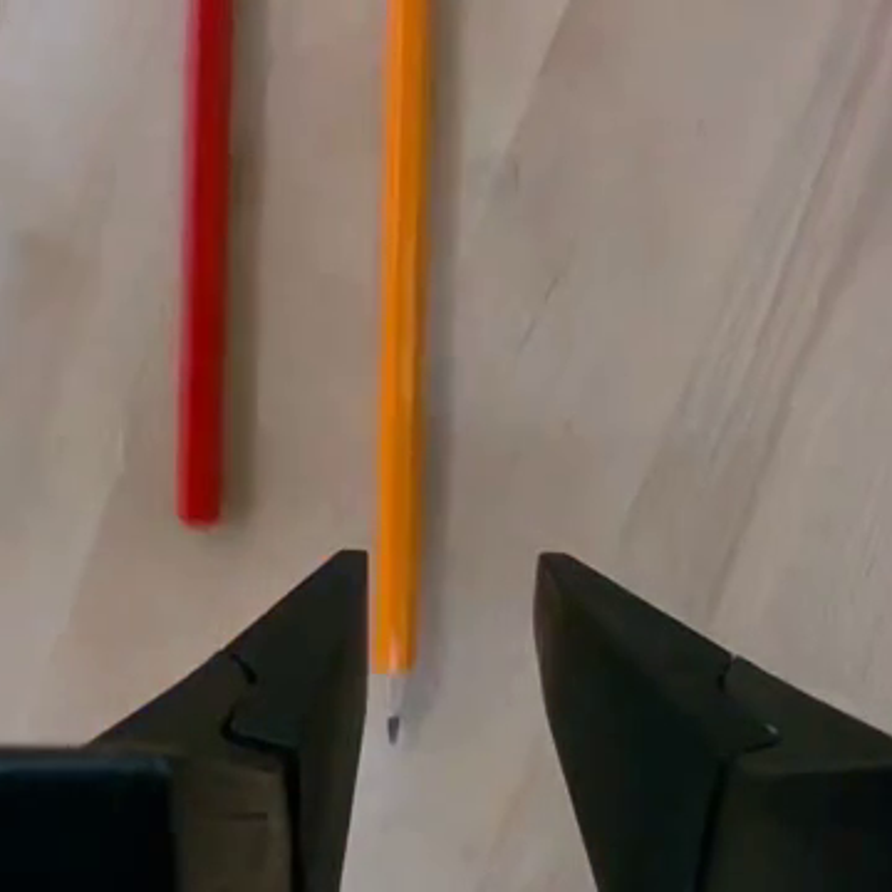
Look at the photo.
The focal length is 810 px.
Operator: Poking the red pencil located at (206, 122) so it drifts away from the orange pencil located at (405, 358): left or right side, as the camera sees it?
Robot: right
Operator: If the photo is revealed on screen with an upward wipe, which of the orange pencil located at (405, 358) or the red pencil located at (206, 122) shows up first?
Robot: the orange pencil
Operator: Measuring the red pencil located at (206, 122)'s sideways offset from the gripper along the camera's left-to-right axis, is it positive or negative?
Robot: negative
